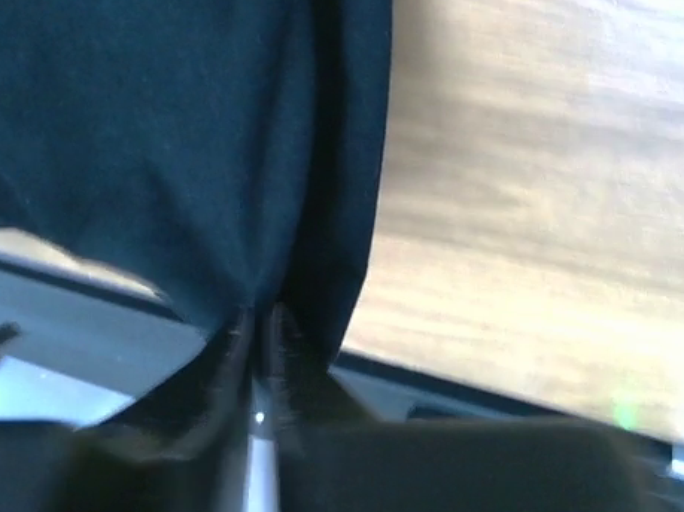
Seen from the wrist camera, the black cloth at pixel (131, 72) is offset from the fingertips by 36 mm left.
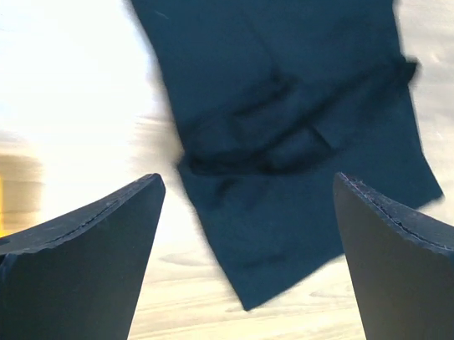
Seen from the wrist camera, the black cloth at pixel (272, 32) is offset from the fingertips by 17 mm right.
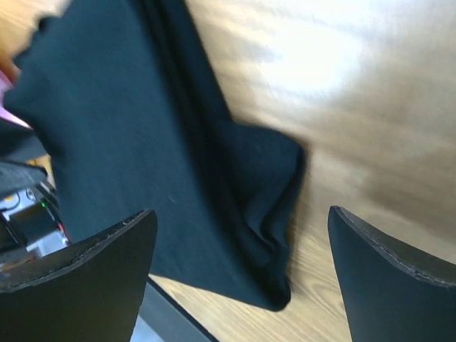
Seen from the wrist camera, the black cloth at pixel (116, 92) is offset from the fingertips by 87 mm left.
